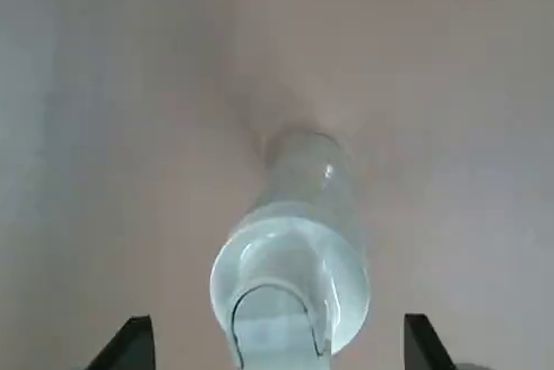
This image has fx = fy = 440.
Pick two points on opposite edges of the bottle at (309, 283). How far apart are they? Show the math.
Physical span: about 5.8 cm
Opposite edges: (225, 244), (366, 310)
Apparent span = sqrt((366 - 225)^2 + (310 - 244)^2) = 156 px
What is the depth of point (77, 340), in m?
0.430
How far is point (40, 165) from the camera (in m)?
0.393
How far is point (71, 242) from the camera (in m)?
0.408
